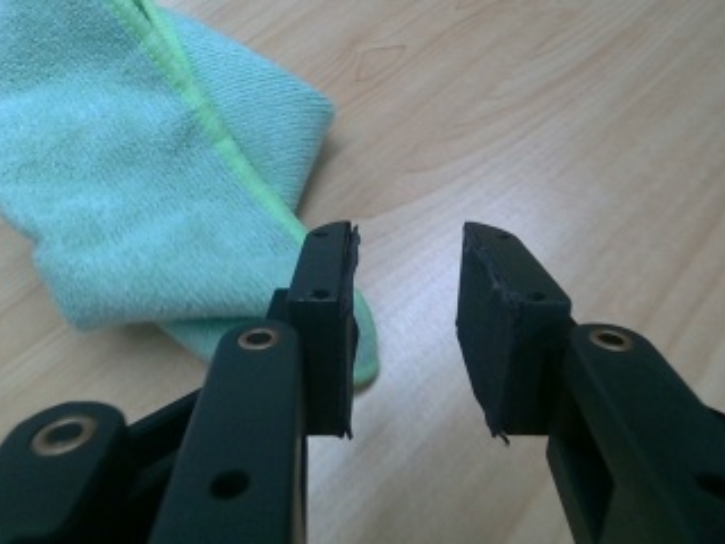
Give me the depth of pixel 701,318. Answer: roughly 162mm
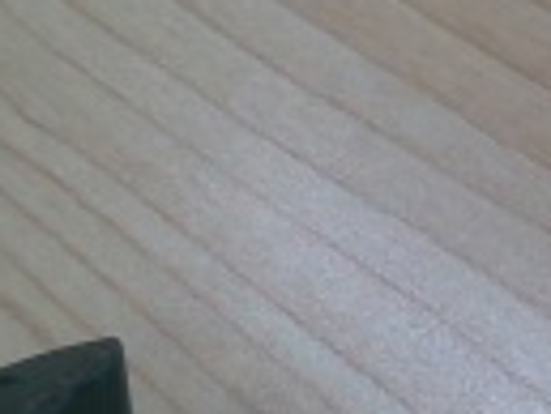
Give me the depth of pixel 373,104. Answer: roughly 125mm
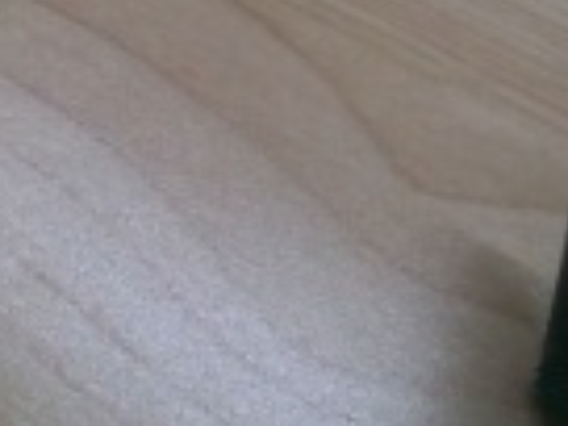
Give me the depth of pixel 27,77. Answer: roughly 108mm
